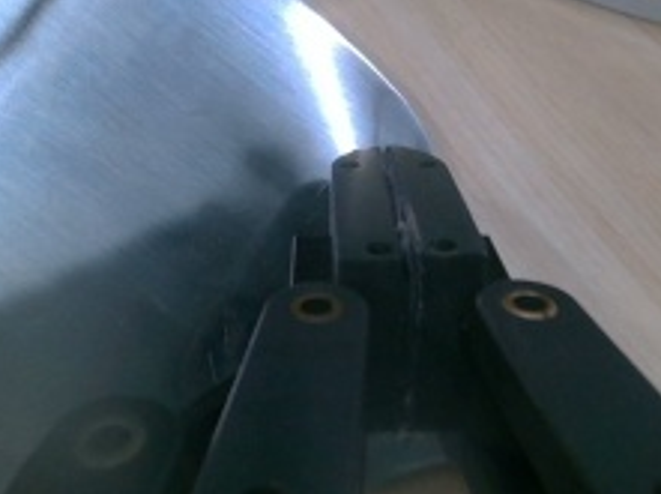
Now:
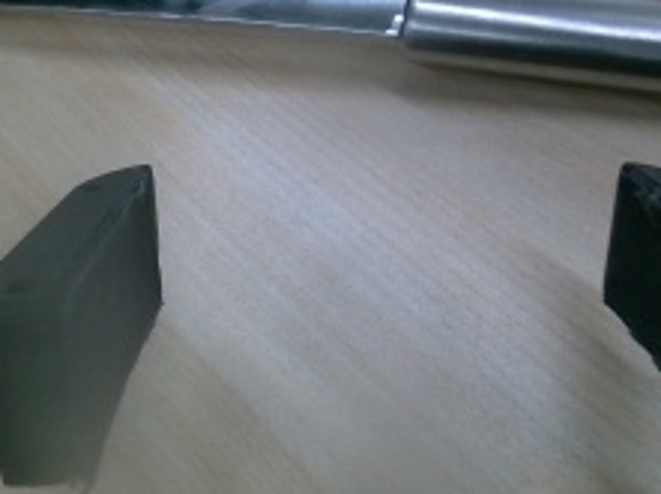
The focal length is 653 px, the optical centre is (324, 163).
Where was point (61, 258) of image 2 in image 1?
on the gripper
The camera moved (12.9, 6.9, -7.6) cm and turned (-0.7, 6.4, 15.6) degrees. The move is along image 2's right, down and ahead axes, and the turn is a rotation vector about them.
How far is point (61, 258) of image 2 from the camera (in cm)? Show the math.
Match in image 1: it moves with the camera, so can't triangulate
Estimated depth: about 7.1 cm
